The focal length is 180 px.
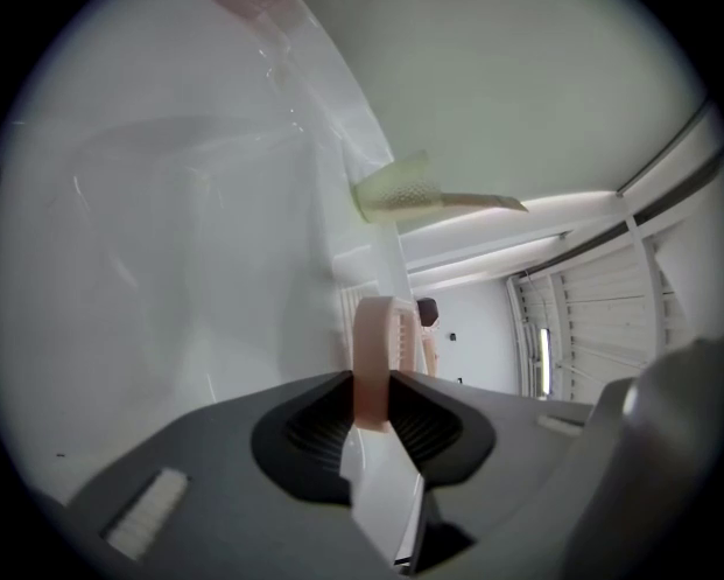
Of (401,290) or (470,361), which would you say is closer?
(401,290)

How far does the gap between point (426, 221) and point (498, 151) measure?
0.559 meters

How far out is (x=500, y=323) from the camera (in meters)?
3.379

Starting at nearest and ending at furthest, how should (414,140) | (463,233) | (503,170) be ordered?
(414,140) → (503,170) → (463,233)

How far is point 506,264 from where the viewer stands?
5.632 ft

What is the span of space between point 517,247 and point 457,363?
3097mm

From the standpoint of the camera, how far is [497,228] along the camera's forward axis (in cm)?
88.7

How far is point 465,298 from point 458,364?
1.591 m

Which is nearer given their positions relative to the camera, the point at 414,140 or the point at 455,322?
the point at 414,140

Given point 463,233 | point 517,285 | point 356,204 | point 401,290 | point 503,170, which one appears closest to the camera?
point 356,204

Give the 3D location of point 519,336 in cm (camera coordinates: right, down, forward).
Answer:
(340.5, 102.1, 299.1)

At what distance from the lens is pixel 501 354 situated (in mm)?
3277

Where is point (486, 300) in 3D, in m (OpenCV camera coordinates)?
(2.889, 0.249, 3.574)

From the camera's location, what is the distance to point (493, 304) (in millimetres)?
3496

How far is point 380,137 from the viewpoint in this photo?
0.839 feet

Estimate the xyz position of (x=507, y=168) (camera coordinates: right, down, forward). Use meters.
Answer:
(0.613, -0.510, 0.520)

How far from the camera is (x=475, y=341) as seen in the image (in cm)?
359.5

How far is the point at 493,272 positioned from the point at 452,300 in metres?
1.657

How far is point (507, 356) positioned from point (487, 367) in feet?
1.710

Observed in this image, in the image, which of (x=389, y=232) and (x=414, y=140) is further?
(x=414, y=140)

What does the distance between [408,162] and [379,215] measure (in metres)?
0.070

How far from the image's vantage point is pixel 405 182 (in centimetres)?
17.6

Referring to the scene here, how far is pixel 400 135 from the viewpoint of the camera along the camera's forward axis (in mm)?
396
